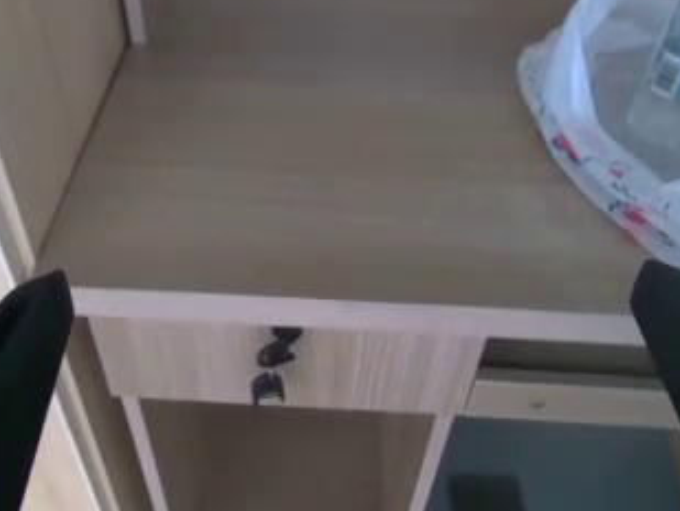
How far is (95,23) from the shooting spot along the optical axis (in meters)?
0.615

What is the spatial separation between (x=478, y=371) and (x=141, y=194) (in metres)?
0.297

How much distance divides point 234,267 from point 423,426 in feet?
0.937

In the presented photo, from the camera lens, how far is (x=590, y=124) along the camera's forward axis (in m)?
0.567

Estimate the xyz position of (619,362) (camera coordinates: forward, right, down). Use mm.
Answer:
(584, 219, 86)

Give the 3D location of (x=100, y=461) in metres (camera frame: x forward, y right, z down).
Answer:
(0.662, -0.230, 0.198)

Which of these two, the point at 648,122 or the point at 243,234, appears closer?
the point at 243,234

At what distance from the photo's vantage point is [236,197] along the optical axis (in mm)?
559

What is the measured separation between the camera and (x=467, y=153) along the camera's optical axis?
2.031ft

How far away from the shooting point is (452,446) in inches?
46.52

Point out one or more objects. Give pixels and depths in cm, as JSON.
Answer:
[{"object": "key", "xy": [269, 360], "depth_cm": 52.4}]

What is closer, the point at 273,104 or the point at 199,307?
the point at 199,307

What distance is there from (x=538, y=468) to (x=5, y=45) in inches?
40.09

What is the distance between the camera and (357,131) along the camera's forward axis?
2.066 feet

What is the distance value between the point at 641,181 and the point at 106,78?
0.452 metres

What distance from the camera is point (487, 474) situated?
1.155 meters

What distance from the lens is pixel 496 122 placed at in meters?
0.653

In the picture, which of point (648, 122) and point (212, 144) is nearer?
point (212, 144)
